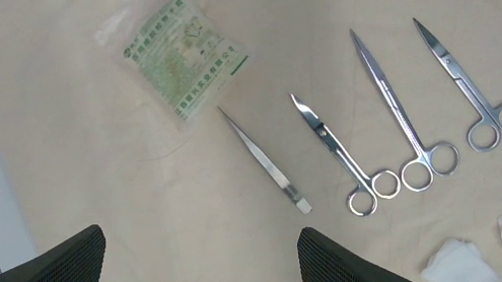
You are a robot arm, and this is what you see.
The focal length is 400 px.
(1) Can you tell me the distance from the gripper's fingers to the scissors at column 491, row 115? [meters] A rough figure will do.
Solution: 0.33 meters.
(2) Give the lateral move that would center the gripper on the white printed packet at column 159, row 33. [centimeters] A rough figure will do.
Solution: 4 centimeters left.
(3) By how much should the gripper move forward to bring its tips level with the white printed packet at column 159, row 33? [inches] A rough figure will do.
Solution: 9 inches.
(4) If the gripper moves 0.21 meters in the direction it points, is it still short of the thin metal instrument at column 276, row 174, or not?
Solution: No.
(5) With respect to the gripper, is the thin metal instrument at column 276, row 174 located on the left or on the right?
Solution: Right.
